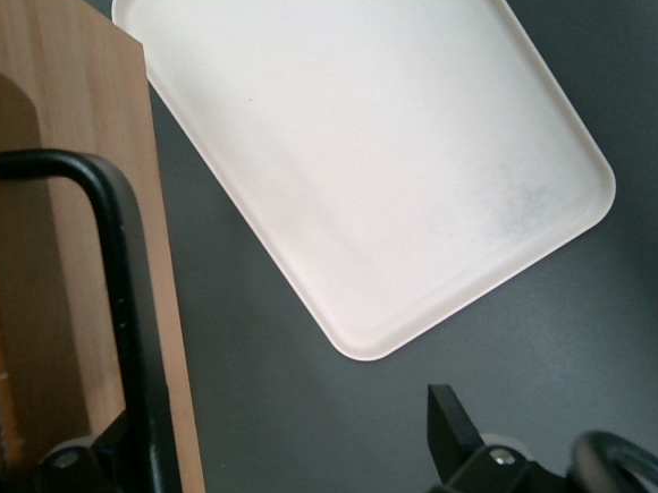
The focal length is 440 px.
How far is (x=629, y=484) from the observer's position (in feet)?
0.29

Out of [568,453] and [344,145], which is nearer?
[344,145]

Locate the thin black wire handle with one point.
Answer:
[124, 299]

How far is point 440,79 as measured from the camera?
0.35 m

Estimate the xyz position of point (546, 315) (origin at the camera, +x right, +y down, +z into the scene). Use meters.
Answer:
(0.186, 0.059, 0.376)

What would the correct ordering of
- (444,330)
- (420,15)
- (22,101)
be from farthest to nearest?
(444,330)
(420,15)
(22,101)

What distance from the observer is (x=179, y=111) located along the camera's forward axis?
1.202 feet

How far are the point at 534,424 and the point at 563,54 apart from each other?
1.031 feet

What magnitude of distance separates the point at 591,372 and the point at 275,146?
0.34 m

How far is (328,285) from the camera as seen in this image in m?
0.38

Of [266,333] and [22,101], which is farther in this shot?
[266,333]

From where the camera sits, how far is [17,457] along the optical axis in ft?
0.36

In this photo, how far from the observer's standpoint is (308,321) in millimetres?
388

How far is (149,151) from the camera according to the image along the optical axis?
219 mm

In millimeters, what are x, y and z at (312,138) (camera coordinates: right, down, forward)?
(-14, -90, 365)

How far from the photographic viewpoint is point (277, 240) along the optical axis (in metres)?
0.38

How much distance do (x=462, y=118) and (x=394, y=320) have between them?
7.04 inches

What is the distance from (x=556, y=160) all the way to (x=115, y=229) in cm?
35.0
